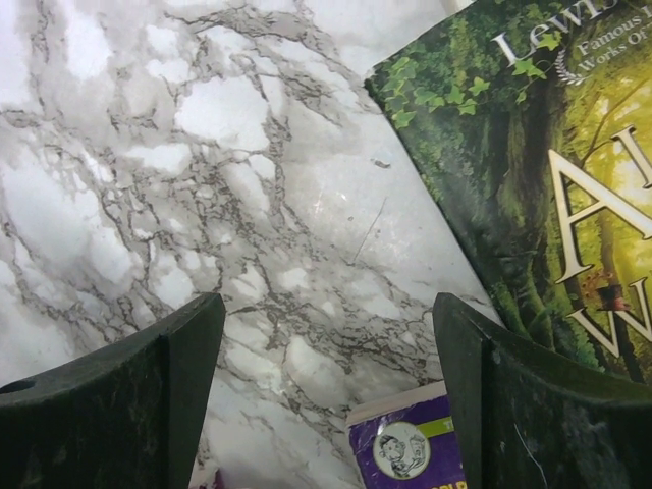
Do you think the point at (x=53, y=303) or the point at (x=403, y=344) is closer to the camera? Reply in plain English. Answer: The point at (x=403, y=344) is closer.
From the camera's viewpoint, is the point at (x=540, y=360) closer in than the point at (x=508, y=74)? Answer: yep
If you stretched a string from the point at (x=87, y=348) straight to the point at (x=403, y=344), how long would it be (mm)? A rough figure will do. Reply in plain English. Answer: My estimate is 179 mm.
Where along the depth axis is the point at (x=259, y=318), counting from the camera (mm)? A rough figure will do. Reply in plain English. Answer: It's about 229 mm away.
